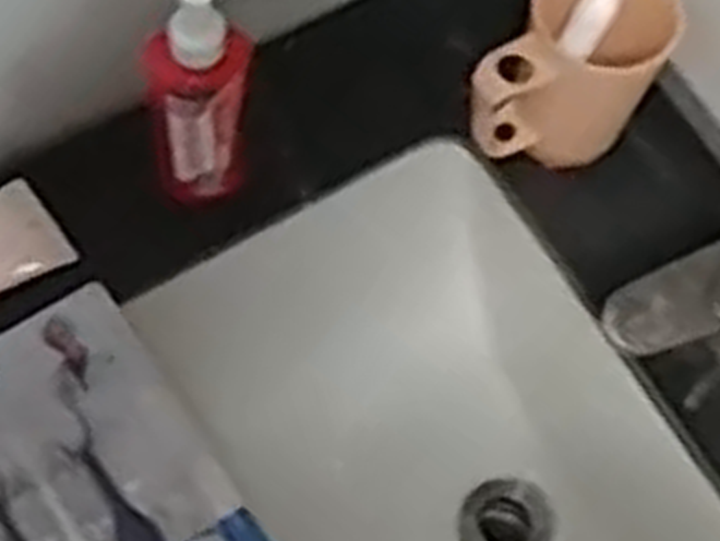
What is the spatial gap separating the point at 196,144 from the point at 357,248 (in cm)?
13.6

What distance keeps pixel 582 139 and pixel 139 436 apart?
30.2 cm

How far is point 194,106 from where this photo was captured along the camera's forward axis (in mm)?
750

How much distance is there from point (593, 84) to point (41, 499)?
1.218 ft

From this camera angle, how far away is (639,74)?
0.804m

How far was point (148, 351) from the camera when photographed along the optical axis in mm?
833

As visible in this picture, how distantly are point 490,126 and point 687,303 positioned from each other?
182 mm

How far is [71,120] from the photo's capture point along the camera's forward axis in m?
0.847

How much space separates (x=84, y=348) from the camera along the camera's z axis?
2.620 ft

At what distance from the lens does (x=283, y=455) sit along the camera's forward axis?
2.888 feet

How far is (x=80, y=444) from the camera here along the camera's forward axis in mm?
783

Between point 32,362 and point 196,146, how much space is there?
0.490 feet

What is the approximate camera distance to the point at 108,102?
2.784ft

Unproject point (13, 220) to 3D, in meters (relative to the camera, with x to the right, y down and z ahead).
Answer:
(-0.197, -0.028, 0.830)

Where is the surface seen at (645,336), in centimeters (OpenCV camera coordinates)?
(13.7, 3.2, 71.9)

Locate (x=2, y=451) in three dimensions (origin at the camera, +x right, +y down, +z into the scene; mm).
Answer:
(-192, 98, 785)

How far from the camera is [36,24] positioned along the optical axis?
772 millimetres
